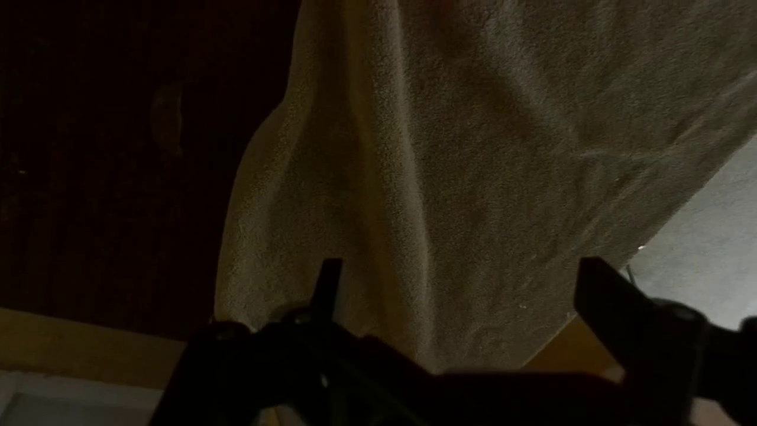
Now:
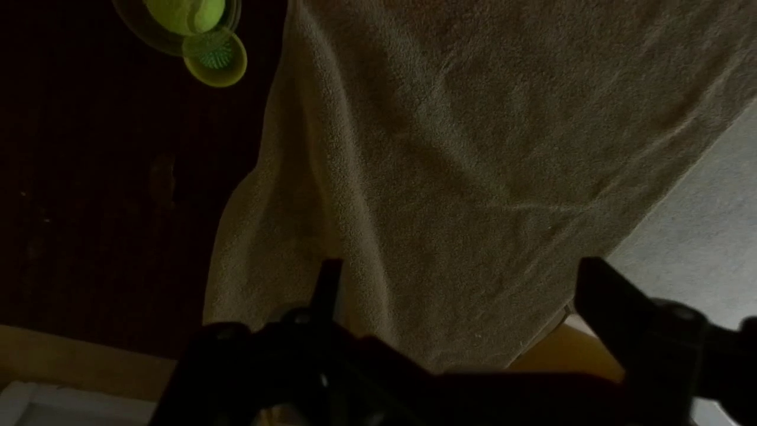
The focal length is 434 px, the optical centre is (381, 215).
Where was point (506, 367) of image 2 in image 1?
[549, 341]
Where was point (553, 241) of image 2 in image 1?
[619, 195]
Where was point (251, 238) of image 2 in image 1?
[274, 193]
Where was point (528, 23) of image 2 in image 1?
out of view
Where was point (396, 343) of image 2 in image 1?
[432, 317]
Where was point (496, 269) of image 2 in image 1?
[552, 230]
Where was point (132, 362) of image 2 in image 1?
[124, 347]
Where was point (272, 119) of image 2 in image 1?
[305, 36]
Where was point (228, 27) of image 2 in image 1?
out of view
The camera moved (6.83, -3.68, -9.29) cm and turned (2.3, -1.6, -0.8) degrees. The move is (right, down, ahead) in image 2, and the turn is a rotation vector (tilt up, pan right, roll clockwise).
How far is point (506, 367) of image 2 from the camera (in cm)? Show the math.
In image 1: (549, 341)
Lens distortion: small
With the camera's turn undone = (549, 341) rotated by (-2.3, 1.6, 0.8) degrees = (563, 364)
Disparity in x = 563 - 506 = 57 px
Pixels from centre = 563 - 381 = 182 px
Depth = (focal length * move right - pixels from centre * move ahead) / disparity = (434 * 6.83 - 182 * (-9.29)) / 57 = (2964.22 - (-1690.78)) / 57 = 4655 / 57 = 81.7 cm
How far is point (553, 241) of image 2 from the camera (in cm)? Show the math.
In image 1: (619, 195)
Lens distortion: small
With the camera's turn undone = (619, 195) rotated by (-2.3, 1.6, 0.8) degrees = (635, 216)
Disparity in x = 635 - 553 = 82 px
Pixels from centre = 635 - 381 = 254 px
Depth = (focal length * move right - pixels from centre * move ahead) / disparity = (434 * 6.83 - 254 * (-9.29)) / 82 = (2964.22 - (-2359.66)) / 82 = 5323.88 / 82 = 64.9 cm
